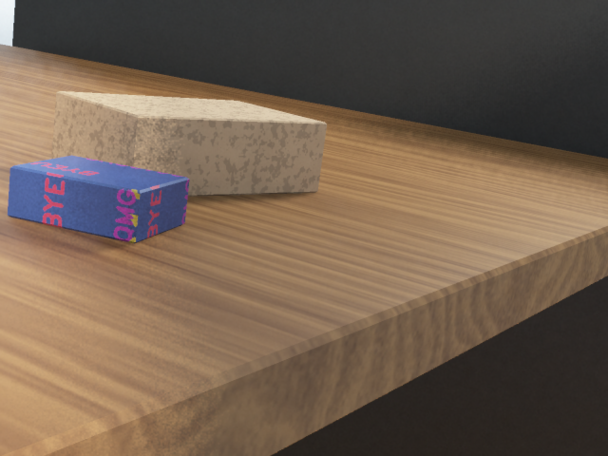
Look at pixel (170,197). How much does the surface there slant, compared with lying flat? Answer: 90°
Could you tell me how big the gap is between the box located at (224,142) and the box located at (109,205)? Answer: 2.5 centimetres
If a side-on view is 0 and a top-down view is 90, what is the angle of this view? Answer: 12°
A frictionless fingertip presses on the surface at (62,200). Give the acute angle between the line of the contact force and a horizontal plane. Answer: 0°
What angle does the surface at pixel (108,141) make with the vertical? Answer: 0°
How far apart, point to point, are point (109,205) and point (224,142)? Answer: 10.5 centimetres
